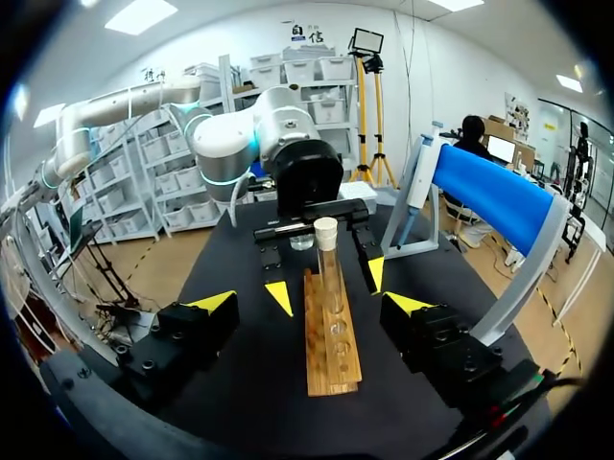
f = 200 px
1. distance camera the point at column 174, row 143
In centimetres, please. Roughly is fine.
161 centimetres
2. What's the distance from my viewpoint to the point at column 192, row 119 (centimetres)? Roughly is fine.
41 centimetres
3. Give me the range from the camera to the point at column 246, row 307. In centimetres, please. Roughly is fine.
36 centimetres
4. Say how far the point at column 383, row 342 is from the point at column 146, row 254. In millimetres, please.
2653 millimetres
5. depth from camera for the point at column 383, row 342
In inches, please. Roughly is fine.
11 inches
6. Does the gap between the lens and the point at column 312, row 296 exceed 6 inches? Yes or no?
yes
